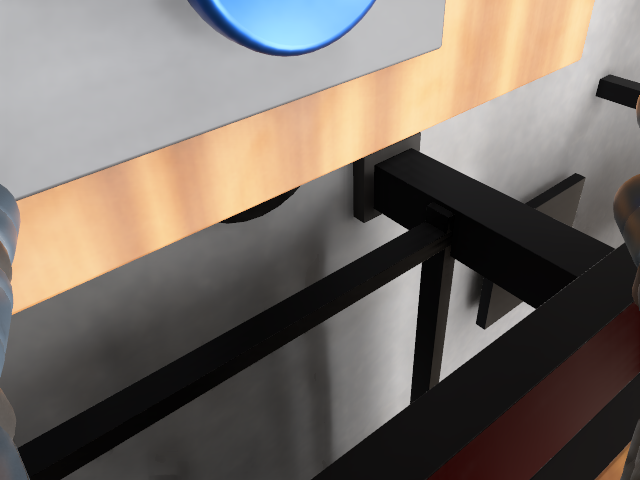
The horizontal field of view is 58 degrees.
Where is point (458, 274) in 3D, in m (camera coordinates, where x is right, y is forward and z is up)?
(0.453, 1.908, -0.113)

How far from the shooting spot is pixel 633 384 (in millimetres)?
572

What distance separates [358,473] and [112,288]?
0.685 meters

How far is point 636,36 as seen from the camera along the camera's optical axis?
6.300 ft

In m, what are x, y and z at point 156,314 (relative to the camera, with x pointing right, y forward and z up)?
(-0.329, 1.173, -0.150)

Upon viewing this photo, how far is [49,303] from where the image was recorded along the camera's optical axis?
1.009 m

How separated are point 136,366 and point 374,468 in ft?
2.558

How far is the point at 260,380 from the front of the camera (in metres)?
1.495

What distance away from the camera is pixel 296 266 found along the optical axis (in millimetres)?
1377

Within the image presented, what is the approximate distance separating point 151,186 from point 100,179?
18 mm

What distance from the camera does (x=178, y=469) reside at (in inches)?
57.17

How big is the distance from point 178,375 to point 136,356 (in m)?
0.308

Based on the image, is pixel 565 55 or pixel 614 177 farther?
pixel 614 177

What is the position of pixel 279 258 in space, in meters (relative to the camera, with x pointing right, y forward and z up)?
(-0.092, 1.326, -0.042)

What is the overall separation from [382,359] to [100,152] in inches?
68.76

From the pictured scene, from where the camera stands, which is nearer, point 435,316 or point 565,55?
point 565,55

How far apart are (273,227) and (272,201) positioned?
4.76 inches

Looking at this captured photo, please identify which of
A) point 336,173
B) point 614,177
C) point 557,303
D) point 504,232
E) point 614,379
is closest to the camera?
point 557,303

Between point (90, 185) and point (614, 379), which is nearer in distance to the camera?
point (90, 185)

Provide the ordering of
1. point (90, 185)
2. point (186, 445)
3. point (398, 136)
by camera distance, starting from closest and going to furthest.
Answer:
1. point (90, 185)
2. point (398, 136)
3. point (186, 445)

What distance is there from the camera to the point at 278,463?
1.744m

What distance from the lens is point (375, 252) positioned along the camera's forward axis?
1.150 meters

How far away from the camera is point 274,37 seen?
0.156 meters
